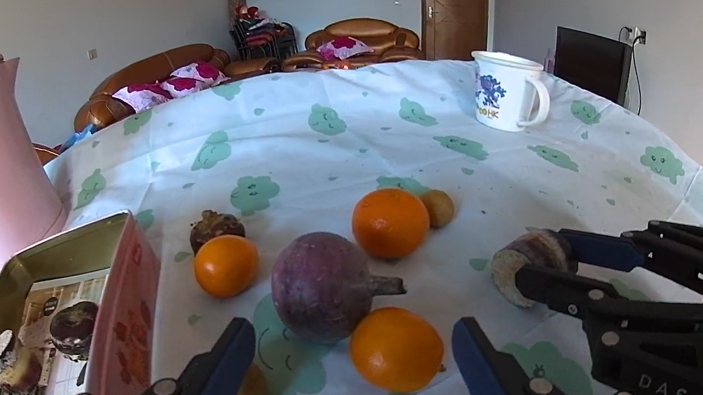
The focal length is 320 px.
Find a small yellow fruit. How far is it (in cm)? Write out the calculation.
Pixel: (439, 203)
Endpoints: (432, 190), (446, 224)
Size in the image = √((446 - 432)² + (224 - 190)²) = 37 px
Real size ≈ 2.5 cm
Depth = focal length · real size / size in the image = 320 · 2.5 / 37 = 21.6 cm
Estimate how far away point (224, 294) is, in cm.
17.0
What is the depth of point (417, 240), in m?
0.19
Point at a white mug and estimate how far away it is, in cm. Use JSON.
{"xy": [508, 85], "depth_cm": 32.6}
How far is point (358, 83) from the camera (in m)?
0.41
